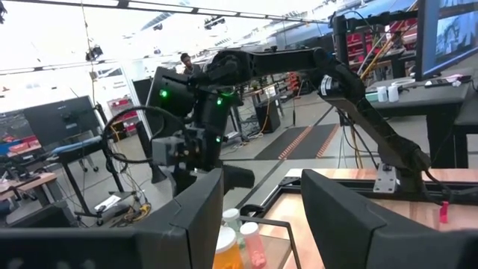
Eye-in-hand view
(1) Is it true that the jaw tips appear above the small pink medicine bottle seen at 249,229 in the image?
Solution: yes
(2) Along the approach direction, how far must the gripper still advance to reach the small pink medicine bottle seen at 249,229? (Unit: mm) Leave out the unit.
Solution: 179
